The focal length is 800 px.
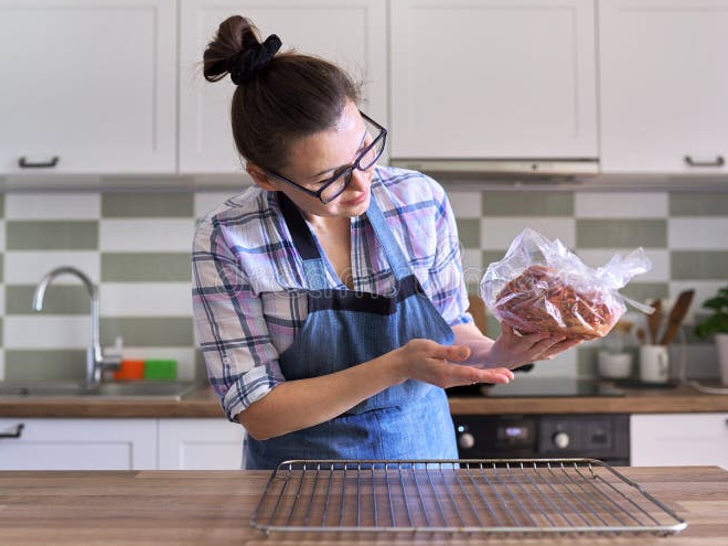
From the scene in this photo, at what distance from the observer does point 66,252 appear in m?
2.80

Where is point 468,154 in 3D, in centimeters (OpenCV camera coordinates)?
(32, -36, 241)

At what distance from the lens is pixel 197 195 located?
2.79 meters

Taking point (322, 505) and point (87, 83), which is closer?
point (322, 505)

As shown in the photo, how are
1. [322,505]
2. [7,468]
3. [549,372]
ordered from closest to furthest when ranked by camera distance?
[322,505], [7,468], [549,372]

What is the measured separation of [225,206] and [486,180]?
124 centimetres

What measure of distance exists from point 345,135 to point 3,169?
1638mm

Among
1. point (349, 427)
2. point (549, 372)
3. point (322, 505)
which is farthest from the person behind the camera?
point (549, 372)

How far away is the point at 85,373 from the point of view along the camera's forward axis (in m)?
2.78

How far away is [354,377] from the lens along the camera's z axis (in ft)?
3.97

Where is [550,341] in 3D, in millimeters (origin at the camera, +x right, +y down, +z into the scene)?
(283, 104, 1204)

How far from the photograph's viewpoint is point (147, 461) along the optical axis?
7.29 feet

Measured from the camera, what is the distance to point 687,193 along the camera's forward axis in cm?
279

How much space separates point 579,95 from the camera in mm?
2423

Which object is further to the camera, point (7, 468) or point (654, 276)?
point (654, 276)

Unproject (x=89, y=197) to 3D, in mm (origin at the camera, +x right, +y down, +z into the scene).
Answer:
(-952, -261, 2795)

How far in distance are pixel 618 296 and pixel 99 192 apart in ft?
6.85

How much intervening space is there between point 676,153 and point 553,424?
933 mm

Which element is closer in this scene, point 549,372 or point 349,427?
point 349,427

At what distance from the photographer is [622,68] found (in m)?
2.43

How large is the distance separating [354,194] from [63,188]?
1836 millimetres

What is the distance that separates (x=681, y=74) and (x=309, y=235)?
1.56 meters

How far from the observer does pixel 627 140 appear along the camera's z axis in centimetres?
243
